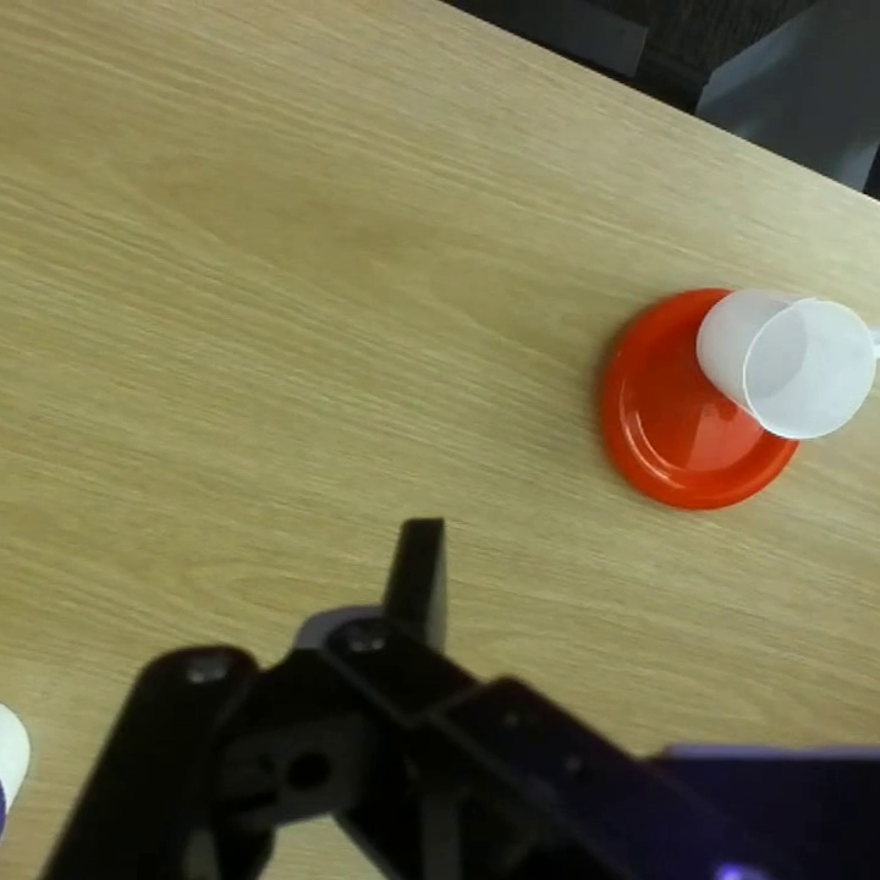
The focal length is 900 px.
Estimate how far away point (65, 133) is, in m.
0.455
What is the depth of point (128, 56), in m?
0.458
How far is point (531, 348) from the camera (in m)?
0.527
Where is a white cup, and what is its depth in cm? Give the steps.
Location: (791, 352)
Opposite edges: (703, 320), (867, 397)
Size in pixels = √((867 − 703)² + (397 − 320)²) = 181 px
Physical size ≈ 10.3 cm
Distance from the camera = focal length × physical size / size in pixels = 900 × 10.3 / 181 = 51.2 cm
